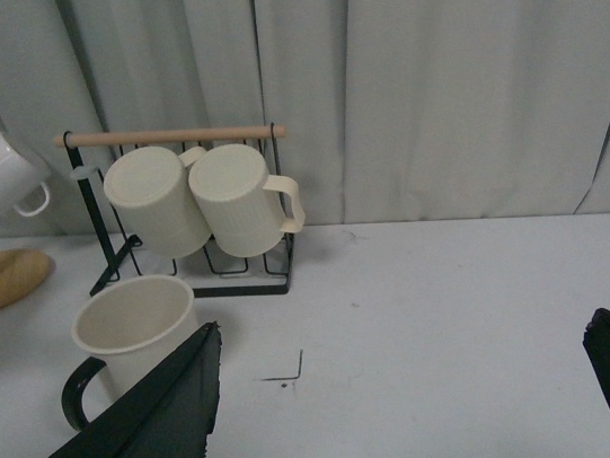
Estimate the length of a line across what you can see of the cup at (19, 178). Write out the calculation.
True size ≈ 7.9 cm
Edges: (19, 142), (19, 212)
Size in pixels = 212 − 142 = 70 px
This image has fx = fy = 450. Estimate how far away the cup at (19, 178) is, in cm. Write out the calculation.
Depth = focal length × true size ÷ size in pixels = 450 × 7.9 ÷ 70 = 50.8 cm
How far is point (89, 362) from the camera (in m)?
0.331
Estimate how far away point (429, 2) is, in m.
0.470
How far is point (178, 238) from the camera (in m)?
0.455
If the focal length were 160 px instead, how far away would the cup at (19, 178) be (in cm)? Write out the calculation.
Depth = focal length × true size ÷ size in pixels = 160 × 7.9 ÷ 70 = 18.1 cm
